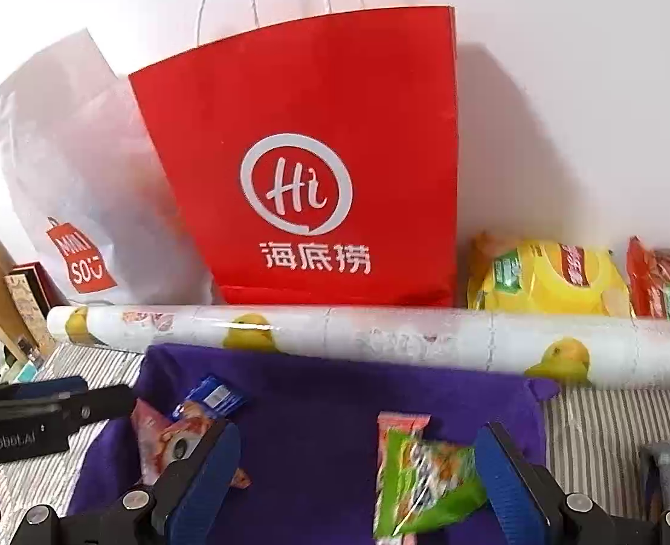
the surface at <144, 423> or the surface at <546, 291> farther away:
the surface at <546, 291>
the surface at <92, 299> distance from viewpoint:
14.3 inches
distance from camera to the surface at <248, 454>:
10.3 inches
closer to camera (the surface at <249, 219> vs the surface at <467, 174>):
the surface at <249, 219>
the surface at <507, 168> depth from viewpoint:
12.9 inches
